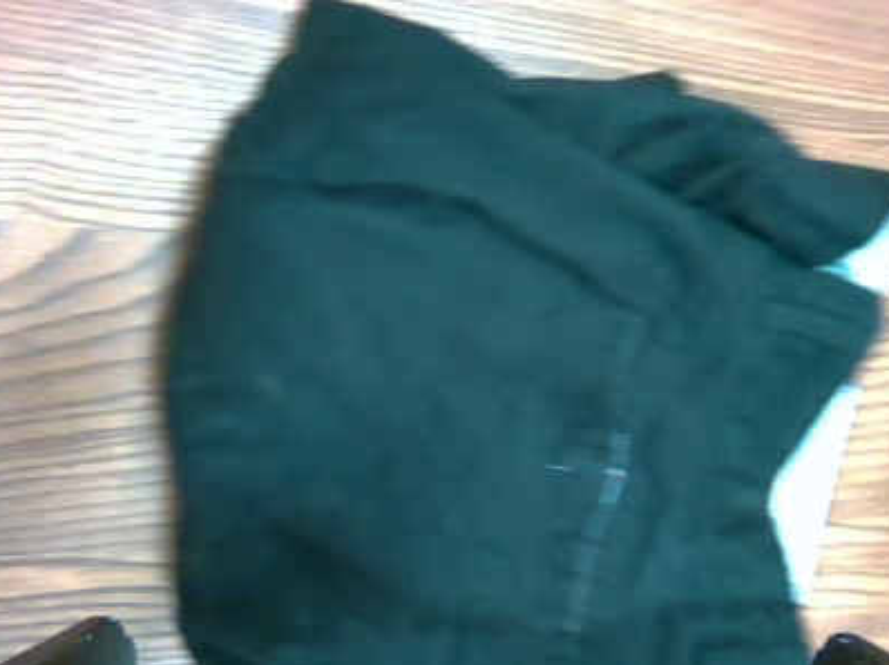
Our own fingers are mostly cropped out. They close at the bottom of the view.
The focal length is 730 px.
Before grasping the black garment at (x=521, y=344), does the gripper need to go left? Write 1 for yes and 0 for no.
0
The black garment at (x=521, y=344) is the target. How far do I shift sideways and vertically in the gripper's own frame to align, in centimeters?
Go 1.8 cm right and 3.2 cm down.
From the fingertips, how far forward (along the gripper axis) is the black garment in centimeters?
19.4 cm or so.
